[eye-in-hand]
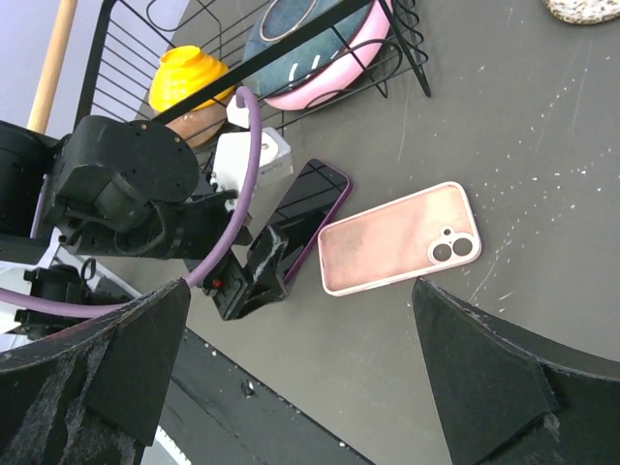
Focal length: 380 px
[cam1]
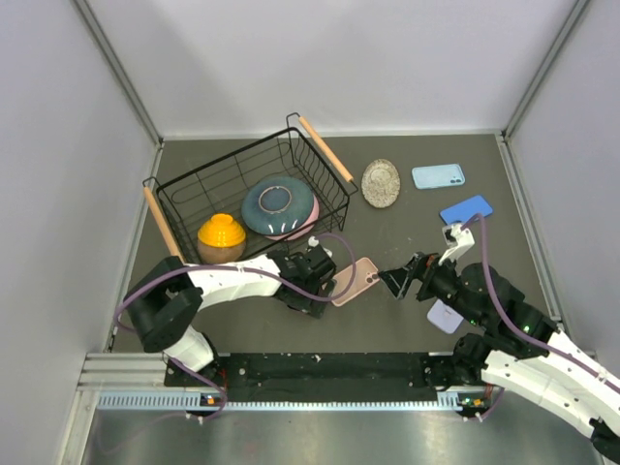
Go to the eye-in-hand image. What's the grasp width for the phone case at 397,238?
around 3 inches

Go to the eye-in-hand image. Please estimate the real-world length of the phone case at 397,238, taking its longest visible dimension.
around 6 inches

